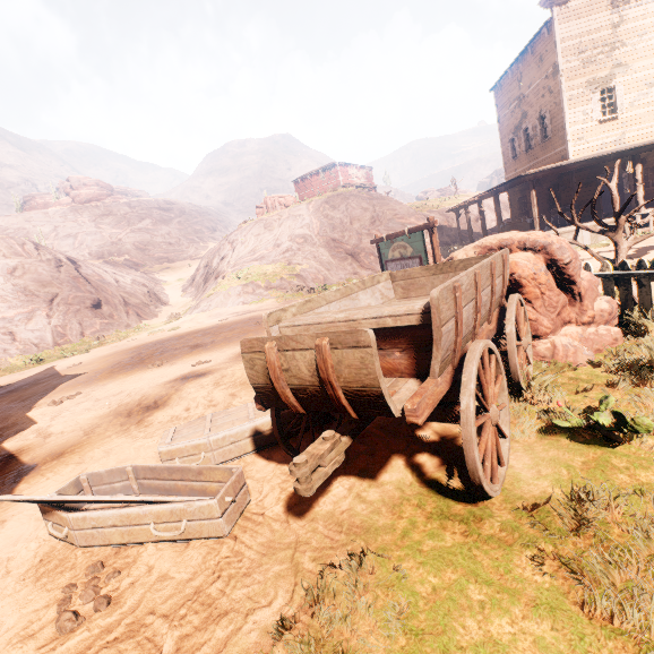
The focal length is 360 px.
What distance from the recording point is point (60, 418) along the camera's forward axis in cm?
770

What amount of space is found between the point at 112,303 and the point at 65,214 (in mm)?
39641

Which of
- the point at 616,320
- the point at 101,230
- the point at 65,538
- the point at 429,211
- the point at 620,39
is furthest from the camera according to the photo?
the point at 101,230

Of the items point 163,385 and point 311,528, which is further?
point 163,385

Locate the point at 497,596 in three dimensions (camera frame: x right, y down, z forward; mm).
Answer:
(923, 1464, 2026)

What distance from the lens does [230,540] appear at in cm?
288

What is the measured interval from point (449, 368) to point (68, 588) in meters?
3.32

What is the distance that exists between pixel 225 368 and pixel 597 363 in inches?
266

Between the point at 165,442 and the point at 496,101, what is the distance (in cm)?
3102

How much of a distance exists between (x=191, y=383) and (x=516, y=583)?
6.67 meters

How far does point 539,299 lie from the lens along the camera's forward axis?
4759 mm

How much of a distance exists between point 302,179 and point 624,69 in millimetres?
39347

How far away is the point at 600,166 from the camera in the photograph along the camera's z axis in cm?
1912

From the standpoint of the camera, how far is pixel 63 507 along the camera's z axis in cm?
363

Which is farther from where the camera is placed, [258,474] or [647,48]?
[647,48]

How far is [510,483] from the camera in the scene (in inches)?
112

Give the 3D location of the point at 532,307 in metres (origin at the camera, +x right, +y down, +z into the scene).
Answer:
(2.67, -0.27, 4.80)

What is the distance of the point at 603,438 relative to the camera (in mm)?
3124

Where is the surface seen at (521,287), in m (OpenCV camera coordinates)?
(2.50, -0.51, 4.74)

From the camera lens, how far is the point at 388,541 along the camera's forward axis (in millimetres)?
2575

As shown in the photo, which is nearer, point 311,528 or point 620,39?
point 311,528

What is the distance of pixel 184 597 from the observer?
2465 millimetres

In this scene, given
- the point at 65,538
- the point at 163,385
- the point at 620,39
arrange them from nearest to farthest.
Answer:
the point at 65,538 < the point at 163,385 < the point at 620,39
